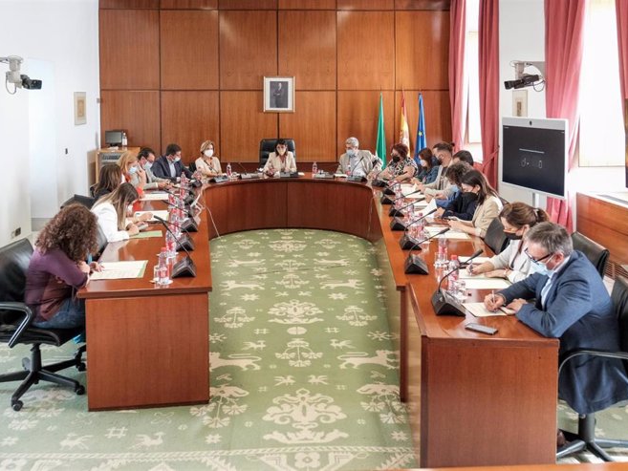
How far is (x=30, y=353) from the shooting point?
5.32 metres

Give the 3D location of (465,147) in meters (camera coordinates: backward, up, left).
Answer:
(-11.60, 1.31, -2.25)

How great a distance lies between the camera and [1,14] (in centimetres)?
817

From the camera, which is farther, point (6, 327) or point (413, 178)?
point (413, 178)

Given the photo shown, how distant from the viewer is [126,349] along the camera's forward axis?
14.0ft

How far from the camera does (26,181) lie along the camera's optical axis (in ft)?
29.8

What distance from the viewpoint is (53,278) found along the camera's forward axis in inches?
173

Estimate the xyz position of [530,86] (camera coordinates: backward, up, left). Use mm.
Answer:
(-8700, 1666, -2414)

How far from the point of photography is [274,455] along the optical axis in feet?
12.4

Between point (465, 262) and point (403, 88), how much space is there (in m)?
7.82

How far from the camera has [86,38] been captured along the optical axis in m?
11.3

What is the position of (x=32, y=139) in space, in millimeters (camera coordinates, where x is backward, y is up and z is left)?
(-10181, 1264, 3692)

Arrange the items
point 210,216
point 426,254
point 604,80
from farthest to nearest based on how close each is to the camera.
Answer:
point 210,216, point 604,80, point 426,254

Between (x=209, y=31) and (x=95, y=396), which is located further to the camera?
(x=209, y=31)

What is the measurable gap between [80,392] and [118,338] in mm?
548

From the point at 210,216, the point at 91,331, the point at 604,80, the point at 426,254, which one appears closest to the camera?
the point at 91,331

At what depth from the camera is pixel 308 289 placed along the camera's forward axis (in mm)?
7023

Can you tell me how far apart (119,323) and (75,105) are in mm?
7286

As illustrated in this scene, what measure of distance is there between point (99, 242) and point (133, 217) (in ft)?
2.83

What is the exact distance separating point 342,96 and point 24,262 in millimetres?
8186

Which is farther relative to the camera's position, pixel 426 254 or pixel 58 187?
pixel 58 187

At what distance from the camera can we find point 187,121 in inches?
479

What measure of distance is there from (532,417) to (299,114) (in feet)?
30.7
